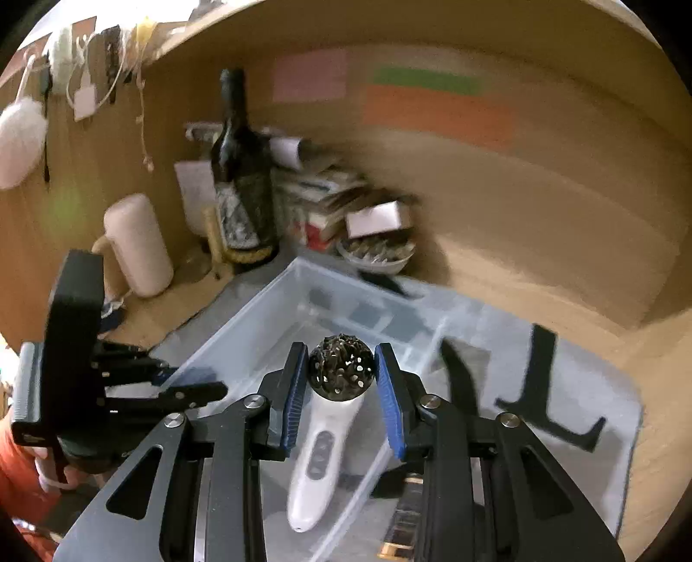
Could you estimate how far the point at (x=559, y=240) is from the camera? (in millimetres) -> 263
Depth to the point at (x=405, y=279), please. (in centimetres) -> 35.3
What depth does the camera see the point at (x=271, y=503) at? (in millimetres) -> 156
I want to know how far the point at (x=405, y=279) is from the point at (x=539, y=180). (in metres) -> 0.232
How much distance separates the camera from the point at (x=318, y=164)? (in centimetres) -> 36.6
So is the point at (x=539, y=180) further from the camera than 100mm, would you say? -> Yes
